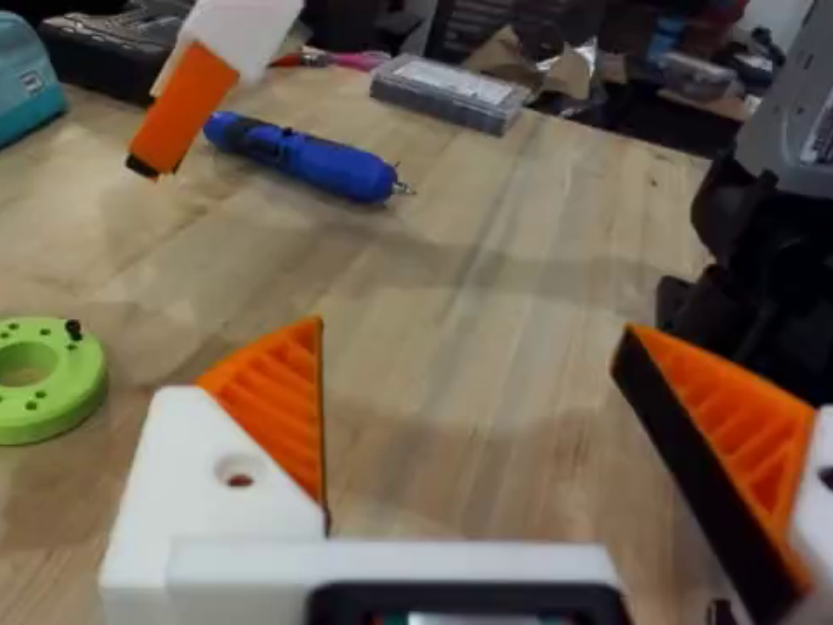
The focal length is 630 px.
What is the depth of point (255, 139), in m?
0.618
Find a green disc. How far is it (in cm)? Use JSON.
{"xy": [18, 381], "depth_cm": 36.4}
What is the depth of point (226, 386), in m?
0.155
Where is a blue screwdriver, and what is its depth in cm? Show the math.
Position in the image: (334, 165)
Opposite edges: (301, 180), (316, 137)
Apparent size = √((316 - 301)² + (180 - 137)²) = 46 px
Real size ≈ 4.2 cm
Depth = focal length · real size / apparent size = 630 · 4.2 / 46 = 57.5 cm
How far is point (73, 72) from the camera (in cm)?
72.5
